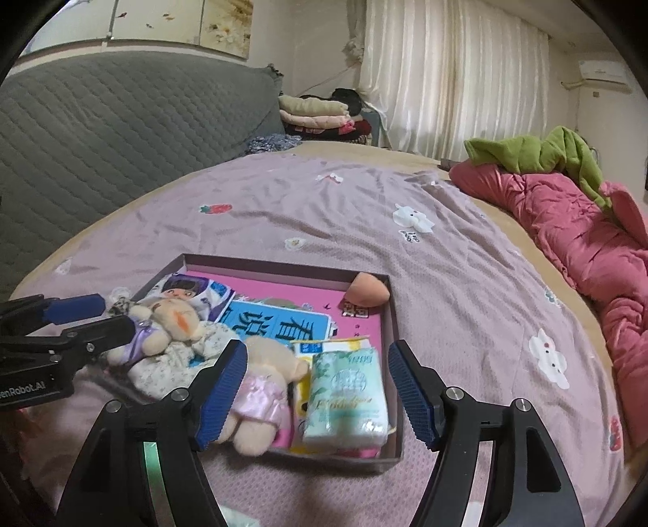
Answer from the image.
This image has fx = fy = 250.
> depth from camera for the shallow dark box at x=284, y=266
Its depth is about 12.7 in.
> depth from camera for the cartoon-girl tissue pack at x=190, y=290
Its depth is about 10.0 in.
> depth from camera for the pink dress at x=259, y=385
Its depth is about 6.0 in.
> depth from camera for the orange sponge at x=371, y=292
Its depth is about 10.9 in.
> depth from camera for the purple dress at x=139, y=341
Its depth is about 6.6 in.
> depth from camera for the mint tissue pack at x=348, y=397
Its depth is about 5.9 in.
